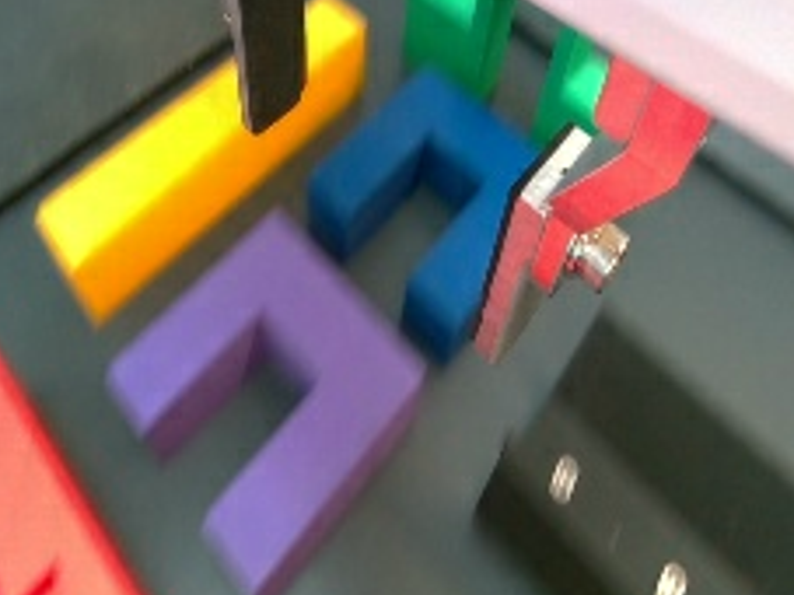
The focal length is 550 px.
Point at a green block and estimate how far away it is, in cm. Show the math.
Pixel: (456, 15)
Edge pixels: (405, 1), (505, 44)
Size in pixels = √((505 − 405)² + (44 − 1)²) = 109 px
True size ≈ 6.6 cm
Distance from the camera = focal length × true size / size in pixels = 550 × 6.6 / 109 = 33.3 cm
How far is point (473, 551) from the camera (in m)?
0.237
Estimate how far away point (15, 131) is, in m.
0.310
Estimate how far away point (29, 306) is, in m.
0.288
